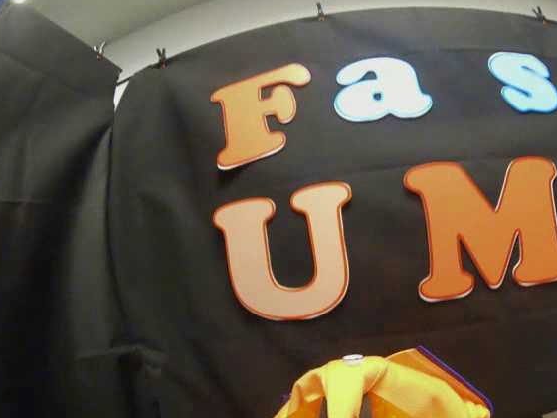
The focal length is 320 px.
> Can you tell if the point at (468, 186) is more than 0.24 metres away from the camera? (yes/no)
yes
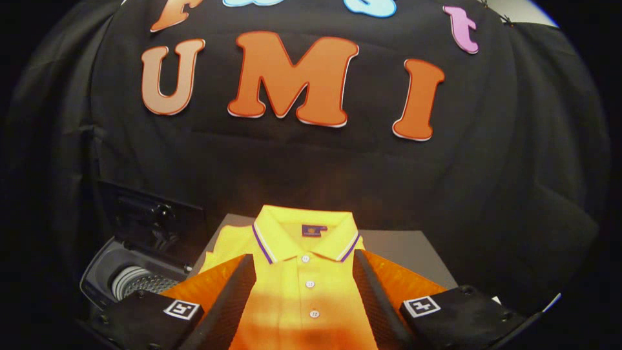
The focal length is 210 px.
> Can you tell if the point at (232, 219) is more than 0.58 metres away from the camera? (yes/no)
no
